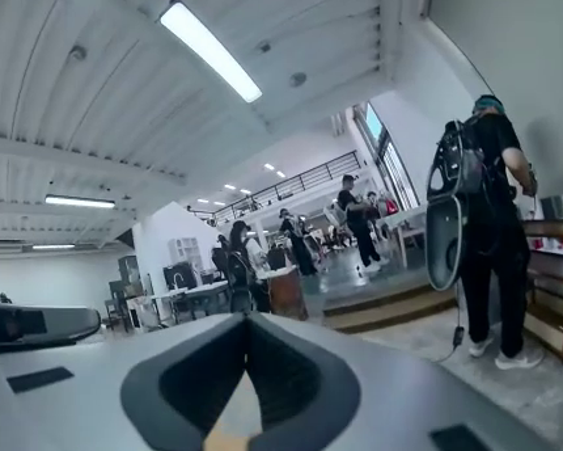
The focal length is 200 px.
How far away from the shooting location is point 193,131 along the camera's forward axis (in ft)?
7.587

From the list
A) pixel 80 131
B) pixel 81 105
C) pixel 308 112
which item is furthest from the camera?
pixel 308 112

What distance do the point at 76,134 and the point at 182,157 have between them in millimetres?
1579

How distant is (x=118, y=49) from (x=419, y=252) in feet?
14.698

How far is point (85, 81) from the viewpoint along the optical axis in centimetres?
95.3

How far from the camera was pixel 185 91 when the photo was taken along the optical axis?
1638 millimetres

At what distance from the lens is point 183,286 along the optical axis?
3.750m

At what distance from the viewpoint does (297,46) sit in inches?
63.14

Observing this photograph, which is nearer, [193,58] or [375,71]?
[193,58]

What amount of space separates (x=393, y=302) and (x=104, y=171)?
13.042ft

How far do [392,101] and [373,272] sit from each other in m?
2.569

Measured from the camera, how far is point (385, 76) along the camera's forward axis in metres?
2.205

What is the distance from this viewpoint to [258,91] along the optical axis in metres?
1.655

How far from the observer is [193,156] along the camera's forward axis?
9.419ft

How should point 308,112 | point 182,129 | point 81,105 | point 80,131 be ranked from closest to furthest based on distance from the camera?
point 81,105, point 80,131, point 182,129, point 308,112

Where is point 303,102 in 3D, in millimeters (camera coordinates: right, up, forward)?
(353, 1721, 2551)

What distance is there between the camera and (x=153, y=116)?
5.751 feet

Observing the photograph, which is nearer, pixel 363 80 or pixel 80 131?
pixel 80 131

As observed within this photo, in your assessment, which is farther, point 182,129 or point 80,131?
point 182,129

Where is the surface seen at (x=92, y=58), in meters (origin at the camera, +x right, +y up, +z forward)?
(-1.432, 1.343, 0.818)

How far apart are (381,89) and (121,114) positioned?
3.258 meters

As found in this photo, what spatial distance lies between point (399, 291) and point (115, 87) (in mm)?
3564

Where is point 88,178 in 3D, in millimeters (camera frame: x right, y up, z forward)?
(-2941, 712, 2130)
